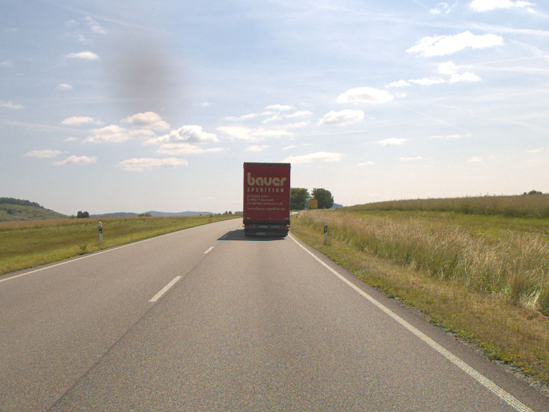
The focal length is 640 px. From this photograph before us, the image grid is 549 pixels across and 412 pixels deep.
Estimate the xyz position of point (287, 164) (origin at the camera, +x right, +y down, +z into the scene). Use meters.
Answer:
(0.67, -2.09, 33.96)

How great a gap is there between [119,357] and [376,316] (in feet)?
13.9

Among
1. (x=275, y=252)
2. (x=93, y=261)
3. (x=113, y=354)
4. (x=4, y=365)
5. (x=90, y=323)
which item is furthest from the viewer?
(x=275, y=252)

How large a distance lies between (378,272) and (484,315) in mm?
5861

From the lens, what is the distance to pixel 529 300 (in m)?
10.6

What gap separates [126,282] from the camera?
13.4 meters

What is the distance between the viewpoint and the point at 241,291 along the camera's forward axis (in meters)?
12.0

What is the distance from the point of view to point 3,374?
5805mm

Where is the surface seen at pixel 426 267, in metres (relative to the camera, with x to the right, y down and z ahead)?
(3.88, 1.51, 16.45)

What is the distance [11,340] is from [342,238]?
1016 inches

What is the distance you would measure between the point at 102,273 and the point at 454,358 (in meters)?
10.5

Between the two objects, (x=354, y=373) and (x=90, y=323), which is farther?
(x=90, y=323)

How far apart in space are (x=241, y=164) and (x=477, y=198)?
53.8 ft

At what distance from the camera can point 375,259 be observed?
66.9ft

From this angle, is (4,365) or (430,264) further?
(430,264)

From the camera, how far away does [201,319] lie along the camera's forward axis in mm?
8937

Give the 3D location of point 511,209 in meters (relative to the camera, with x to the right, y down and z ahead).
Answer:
(12.73, 0.16, 34.66)

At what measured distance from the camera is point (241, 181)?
33.4 meters

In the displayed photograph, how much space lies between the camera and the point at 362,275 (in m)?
15.3

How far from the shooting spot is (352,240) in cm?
2929

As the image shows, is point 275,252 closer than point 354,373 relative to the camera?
No

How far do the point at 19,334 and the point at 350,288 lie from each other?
266 inches

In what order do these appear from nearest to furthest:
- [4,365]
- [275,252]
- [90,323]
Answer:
[4,365] < [90,323] < [275,252]
